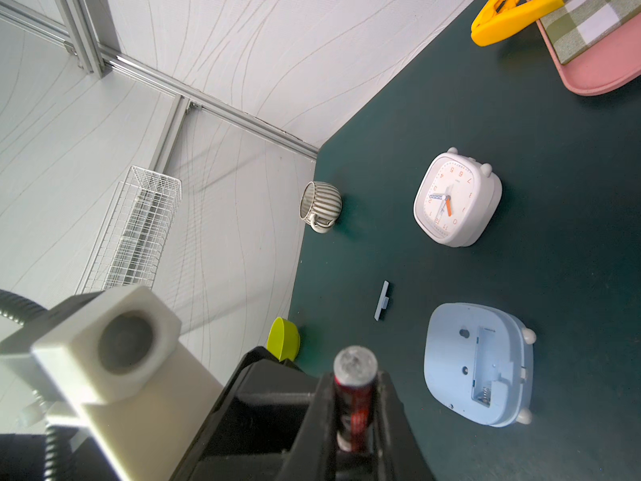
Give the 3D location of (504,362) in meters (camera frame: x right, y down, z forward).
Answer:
(0.149, 0.092, 0.205)

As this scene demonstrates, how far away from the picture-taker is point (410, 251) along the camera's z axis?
1.249ft

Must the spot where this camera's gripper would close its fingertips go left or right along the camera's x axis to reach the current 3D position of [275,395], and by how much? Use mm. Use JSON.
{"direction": "left", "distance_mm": 28}

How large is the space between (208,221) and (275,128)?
32.1 centimetres

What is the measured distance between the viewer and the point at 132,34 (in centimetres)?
63.5

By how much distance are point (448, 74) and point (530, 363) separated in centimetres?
39.0

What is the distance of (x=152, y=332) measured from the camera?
11.3 cm

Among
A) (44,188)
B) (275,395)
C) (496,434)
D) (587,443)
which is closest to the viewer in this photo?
(275,395)

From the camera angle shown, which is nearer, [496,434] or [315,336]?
[496,434]

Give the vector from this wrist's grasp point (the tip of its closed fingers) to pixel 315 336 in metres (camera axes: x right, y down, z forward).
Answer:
(-0.018, 0.140, 0.483)

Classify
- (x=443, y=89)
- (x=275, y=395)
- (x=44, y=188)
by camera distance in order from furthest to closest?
(x=44, y=188) → (x=443, y=89) → (x=275, y=395)

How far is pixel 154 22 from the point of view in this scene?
1.953 ft

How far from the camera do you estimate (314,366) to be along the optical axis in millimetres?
552

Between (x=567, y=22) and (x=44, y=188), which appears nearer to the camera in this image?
(x=567, y=22)

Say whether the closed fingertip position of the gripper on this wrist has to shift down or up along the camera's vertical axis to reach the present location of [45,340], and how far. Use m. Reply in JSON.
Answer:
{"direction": "up", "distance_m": 0.019}

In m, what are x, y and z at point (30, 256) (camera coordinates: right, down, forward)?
(-0.581, 0.029, 0.611)

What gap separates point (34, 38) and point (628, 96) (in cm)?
105.2

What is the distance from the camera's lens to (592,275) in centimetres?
19.1

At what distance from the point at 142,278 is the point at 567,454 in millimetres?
761

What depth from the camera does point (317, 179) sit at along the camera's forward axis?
80.6 centimetres

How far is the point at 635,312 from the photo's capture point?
0.17 metres

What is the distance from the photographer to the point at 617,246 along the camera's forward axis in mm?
183

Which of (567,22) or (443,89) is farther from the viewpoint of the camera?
(443,89)

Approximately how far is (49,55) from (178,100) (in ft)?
0.83

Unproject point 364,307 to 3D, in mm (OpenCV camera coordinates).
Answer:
(76, 104, 448)

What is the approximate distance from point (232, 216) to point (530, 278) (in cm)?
71.1

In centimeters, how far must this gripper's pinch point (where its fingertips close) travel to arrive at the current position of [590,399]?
21.1
